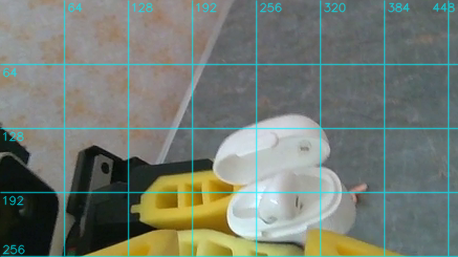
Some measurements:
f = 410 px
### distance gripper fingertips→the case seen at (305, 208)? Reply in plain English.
Distance from the fingertips to the case seen at (305, 208): 0.057 metres.

